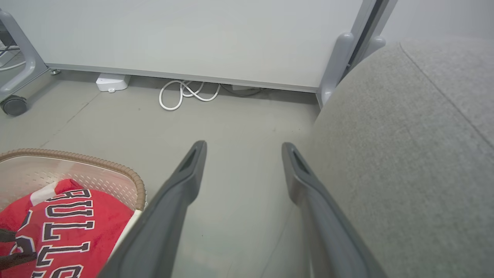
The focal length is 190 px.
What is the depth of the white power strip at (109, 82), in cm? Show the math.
Real size ≈ 10.3 cm
Endpoints: (95, 82), (127, 84)
Apparent size = √((127 − 95)² + (84 − 82)²) = 32 px
Depth = focal length × real size / apparent size = 190 × 10.3 / 32 = 61.2 cm
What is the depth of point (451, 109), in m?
0.12
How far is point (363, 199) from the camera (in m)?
0.15
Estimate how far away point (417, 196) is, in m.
0.11
